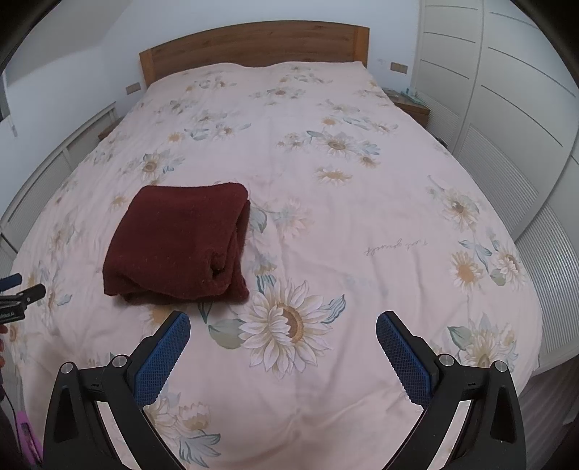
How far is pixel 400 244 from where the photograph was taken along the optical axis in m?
0.37

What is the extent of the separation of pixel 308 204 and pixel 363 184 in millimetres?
144

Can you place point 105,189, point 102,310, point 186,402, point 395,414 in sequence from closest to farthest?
point 395,414
point 186,402
point 102,310
point 105,189

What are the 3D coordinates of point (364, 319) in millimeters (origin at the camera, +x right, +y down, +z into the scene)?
(113, 106, 293)

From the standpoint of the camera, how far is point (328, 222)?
1.321 feet

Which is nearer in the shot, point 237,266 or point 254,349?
point 254,349

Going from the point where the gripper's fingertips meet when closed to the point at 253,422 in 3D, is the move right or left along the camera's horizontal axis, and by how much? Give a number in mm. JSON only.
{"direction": "left", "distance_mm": 42}

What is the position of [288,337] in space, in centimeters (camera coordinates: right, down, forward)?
(0.5, 12.5, 28.7)

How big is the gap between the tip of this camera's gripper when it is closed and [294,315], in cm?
18.7

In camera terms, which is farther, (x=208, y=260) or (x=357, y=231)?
(x=357, y=231)

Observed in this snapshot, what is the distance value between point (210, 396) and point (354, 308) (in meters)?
0.24

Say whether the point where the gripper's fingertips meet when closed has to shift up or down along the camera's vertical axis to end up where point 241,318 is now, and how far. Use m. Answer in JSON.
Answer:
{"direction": "down", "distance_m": 0.068}

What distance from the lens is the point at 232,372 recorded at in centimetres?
25.8

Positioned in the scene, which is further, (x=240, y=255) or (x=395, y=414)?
(x=240, y=255)

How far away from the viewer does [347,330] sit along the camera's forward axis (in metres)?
0.29

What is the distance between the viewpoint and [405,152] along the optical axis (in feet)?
1.86

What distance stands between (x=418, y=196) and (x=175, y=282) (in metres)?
0.52

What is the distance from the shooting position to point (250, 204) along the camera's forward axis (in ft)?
1.44

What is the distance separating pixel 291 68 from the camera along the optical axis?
109.0 centimetres

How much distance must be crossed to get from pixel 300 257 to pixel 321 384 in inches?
7.86

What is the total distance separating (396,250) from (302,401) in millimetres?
289

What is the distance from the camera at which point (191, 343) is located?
0.28 meters

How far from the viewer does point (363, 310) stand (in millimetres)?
302

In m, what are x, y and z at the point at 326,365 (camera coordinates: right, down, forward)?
(0.054, 0.158, 0.260)

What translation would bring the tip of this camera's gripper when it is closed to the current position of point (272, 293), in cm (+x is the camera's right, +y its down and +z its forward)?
(-2.1, 3.4, 19.8)

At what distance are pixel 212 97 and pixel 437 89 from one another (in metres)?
1.59

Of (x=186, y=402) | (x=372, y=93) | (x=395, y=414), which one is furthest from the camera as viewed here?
(x=372, y=93)
